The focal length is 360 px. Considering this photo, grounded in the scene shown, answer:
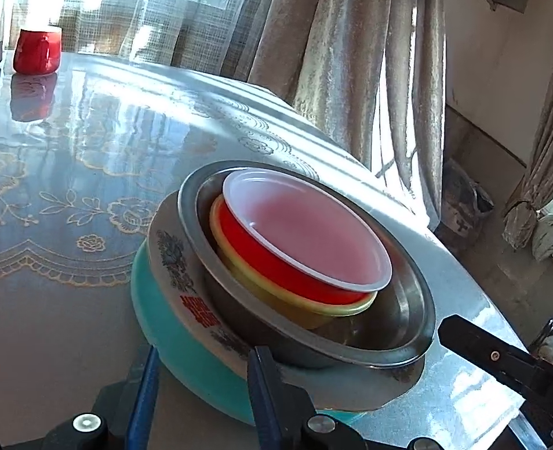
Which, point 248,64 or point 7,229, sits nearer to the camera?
point 7,229

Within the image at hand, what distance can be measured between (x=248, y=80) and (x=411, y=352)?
109.6 cm

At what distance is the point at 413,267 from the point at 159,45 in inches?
42.82

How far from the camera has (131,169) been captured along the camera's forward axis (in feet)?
1.11

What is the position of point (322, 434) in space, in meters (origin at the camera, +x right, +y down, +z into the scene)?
(0.013, 0.047, 0.072)

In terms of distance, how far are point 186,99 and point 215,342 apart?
0.56 metres

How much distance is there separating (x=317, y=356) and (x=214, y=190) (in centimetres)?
11.6

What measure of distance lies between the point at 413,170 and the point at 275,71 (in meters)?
0.70

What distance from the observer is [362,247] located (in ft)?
0.73

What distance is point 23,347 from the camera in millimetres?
146

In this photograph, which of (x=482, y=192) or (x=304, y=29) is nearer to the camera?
(x=304, y=29)

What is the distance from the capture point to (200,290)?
0.559ft

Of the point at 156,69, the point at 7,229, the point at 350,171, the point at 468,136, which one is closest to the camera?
the point at 7,229

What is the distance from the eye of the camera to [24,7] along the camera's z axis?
711 millimetres

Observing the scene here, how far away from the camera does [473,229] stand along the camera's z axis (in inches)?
76.35

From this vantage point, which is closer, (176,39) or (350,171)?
(350,171)

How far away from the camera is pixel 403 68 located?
1157 millimetres

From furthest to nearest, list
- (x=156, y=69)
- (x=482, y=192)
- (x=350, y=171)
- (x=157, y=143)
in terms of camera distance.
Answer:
(x=482, y=192)
(x=156, y=69)
(x=350, y=171)
(x=157, y=143)

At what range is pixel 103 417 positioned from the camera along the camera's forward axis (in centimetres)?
6.9

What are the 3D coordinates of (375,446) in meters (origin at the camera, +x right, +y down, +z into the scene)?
(0.028, 0.053, 0.074)

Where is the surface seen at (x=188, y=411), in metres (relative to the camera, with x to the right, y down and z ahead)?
(-0.043, 0.098, 0.165)

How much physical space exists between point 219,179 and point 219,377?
118 millimetres

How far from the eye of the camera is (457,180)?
1.96 metres
